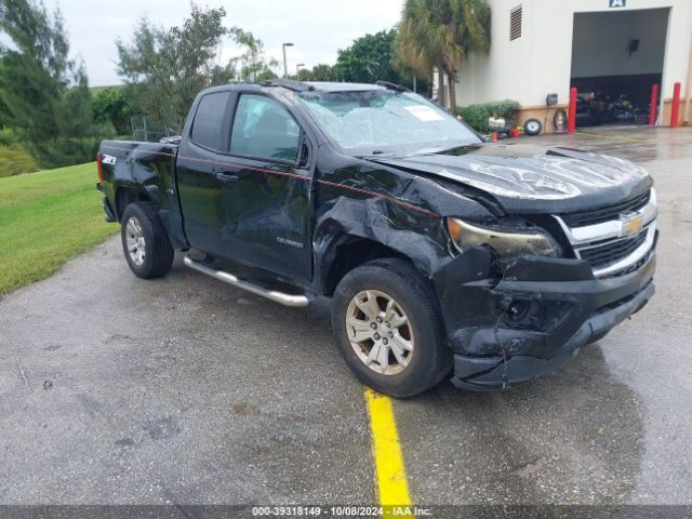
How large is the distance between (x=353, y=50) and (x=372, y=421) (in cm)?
6279

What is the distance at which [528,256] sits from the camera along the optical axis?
2883 millimetres

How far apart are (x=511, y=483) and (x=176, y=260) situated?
498cm

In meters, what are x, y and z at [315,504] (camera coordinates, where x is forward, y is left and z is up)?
(2.66, 0.14, -1.11)

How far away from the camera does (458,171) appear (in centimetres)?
327

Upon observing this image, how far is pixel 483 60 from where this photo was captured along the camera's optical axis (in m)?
25.3

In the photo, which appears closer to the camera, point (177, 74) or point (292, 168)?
point (292, 168)

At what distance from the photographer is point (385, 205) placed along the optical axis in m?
3.32

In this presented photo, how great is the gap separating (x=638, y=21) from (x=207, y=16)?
17.7 m

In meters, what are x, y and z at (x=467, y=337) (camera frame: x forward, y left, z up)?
(3.03, -0.63, -0.41)

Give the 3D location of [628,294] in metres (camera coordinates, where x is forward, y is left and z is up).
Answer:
(3.25, -1.57, -0.19)

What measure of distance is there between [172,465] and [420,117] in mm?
3186

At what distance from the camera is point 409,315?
10.6 feet

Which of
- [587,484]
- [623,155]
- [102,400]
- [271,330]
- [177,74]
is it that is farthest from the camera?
[177,74]

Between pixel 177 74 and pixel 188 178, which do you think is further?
pixel 177 74

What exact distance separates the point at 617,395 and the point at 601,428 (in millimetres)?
413

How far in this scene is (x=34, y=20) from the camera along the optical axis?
124ft

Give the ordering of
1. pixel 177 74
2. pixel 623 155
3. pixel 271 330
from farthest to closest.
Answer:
pixel 177 74 > pixel 623 155 > pixel 271 330

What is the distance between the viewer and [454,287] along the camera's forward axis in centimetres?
298

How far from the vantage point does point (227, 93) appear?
16.1ft

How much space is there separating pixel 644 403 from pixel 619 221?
3.50 ft

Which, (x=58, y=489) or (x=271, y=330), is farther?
(x=271, y=330)

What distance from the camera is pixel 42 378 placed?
399cm
